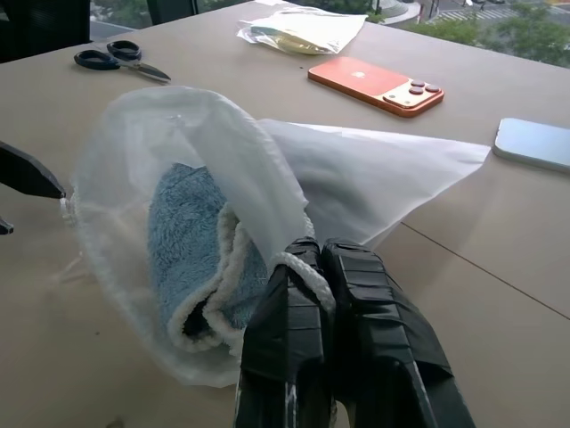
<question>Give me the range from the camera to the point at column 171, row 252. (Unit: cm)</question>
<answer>The depth is 16.3 cm.</answer>
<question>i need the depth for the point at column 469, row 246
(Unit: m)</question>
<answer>Somewhere near 0.235 m.</answer>
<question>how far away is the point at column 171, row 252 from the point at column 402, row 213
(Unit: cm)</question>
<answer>They're about 13.5 cm apart.</answer>
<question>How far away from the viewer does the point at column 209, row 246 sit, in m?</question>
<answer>0.155 m.</answer>
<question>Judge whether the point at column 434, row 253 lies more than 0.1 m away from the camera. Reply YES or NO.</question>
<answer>YES</answer>
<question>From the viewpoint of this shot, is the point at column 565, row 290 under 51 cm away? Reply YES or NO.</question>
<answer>YES</answer>
